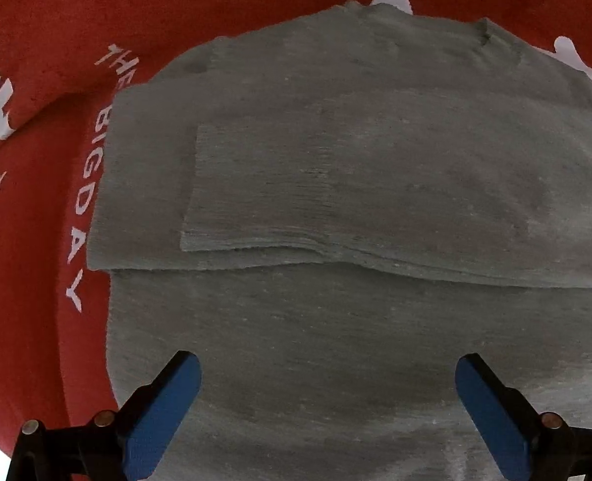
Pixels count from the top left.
**Checking: how far is the surface at x=133, y=229 from my camera right now, in millimetres? Answer in JSON.**
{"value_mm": 171}

**Using depth, how far is the surface at x=577, y=249 from the surface at x=420, y=359, in millimetres? Answer in JSON.**
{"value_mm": 118}

**Measure the straight-line distance from the surface at x=258, y=197 to the surface at x=133, y=229. Give it in millimetres. Answer in JSON.**
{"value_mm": 84}

**Estimate how far from the lens the surface at x=270, y=304 is. Give it in millimetres. Answer in JSON.**
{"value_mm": 158}

**Depth to the surface at x=577, y=249, please. Give it in millimetres. Answer in JSON.**
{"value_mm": 124}

**please estimate depth for the surface at x=376, y=299
Give it in millimetres. Answer in JSON.**
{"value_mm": 150}

**I'm trying to figure out how much farther back the surface at x=410, y=7 is than the surface at x=420, y=359. Any idea, in millimetres? Answer in JSON.**
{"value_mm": 65}

**Work out how far the surface at x=258, y=197 is from the camera's viewpoint. Give it in millimetres. Answer in JSON.**
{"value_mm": 158}

